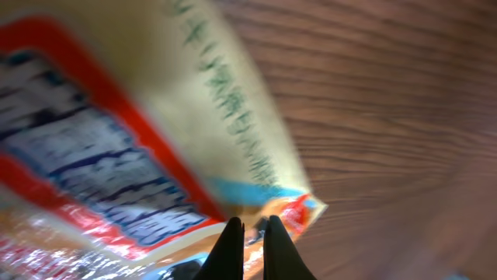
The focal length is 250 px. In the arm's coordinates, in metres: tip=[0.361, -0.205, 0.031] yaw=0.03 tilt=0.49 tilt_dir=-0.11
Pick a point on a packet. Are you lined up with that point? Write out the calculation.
Packet: pixel (147, 152)
Where the gripper would land: (211, 174)
Error right in the image ~ -0.026 m
Error up in the image ~ 0.019 m
Image right, in the arm's axes = (cos(yaw), sin(yaw)) = (cos(0.03), sin(0.03)) = (1.000, 0.030)
Image up, in the arm's axes = (-sin(yaw), cos(yaw)) = (-0.030, 1.000)
Move = error right * image right + error up * image up = -0.026 * (1.000, 0.030) + 0.019 * (-0.030, 1.000) = (-0.027, 0.018) m
New position = tip + move = (0.361, -0.205) + (-0.027, 0.018) = (0.334, -0.187) m
Length of the move = sqrt((-0.027)**2 + 0.018**2) = 0.032 m
Lined up (within 0.02 m)? 0.032 >= 0.02, so no
